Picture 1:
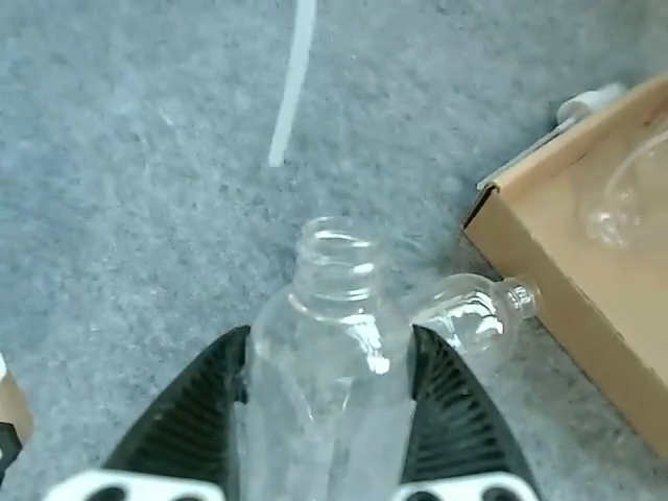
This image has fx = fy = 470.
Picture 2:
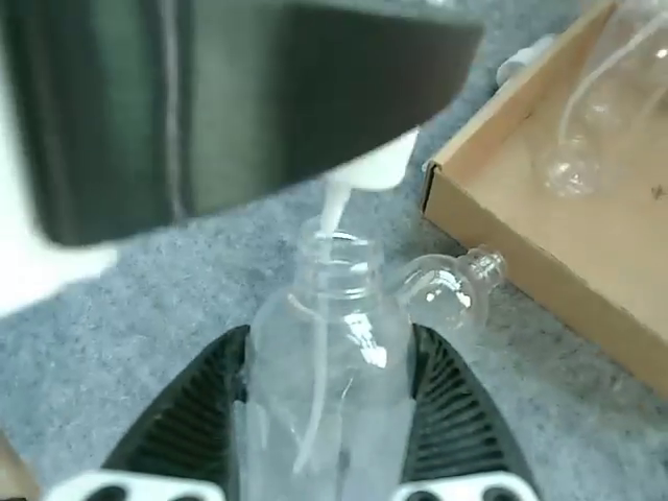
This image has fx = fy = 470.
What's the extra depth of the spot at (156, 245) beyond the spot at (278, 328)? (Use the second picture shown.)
13.0 cm, approximately.

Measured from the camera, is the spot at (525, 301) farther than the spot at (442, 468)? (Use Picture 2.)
yes

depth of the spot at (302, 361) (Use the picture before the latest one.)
About 11.7 cm from the camera.

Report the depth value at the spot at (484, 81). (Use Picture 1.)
Close to 28.7 cm.

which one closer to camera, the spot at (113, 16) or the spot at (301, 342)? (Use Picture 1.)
The closer one is the spot at (301, 342).

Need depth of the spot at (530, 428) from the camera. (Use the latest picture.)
The depth is 20.0 cm.

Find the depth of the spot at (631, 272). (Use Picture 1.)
24.0 cm.

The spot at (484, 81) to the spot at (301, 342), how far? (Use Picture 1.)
They're about 23.1 cm apart.

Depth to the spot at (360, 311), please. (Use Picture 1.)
12.0 cm, roughly.

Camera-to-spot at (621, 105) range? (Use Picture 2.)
26.6 cm.

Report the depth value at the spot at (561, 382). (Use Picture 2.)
Roughly 20.8 cm from the viewpoint.

